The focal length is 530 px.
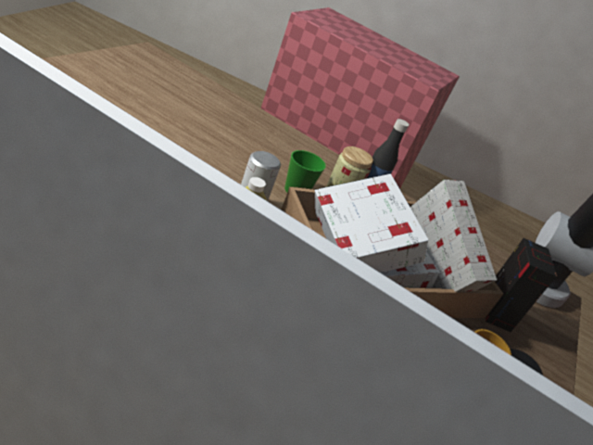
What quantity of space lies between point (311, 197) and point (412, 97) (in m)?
1.054

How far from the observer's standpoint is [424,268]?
104.2cm

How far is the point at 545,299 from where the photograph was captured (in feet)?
4.002

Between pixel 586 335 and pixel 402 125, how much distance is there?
1.862 metres

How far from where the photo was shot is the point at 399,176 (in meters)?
2.330

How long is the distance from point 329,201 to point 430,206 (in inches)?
8.66

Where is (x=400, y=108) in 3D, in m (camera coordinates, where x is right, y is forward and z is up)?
(0.411, 2.067, 0.451)

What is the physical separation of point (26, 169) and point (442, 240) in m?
0.759

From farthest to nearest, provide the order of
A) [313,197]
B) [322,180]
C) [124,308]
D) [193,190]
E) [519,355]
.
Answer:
1. [322,180]
2. [313,197]
3. [519,355]
4. [124,308]
5. [193,190]

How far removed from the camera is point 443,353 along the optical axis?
0.442 m

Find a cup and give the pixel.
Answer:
[301, 173]

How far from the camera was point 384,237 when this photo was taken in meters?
0.986

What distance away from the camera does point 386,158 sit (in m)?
1.239

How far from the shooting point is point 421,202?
1.132 metres

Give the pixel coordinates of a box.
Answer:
(372, 222)

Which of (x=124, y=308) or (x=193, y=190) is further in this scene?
(x=124, y=308)

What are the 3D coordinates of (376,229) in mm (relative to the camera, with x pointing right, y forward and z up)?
(153, 1002, -13)

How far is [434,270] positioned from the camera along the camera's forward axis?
104.3 centimetres

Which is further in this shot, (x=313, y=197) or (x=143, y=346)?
(x=313, y=197)
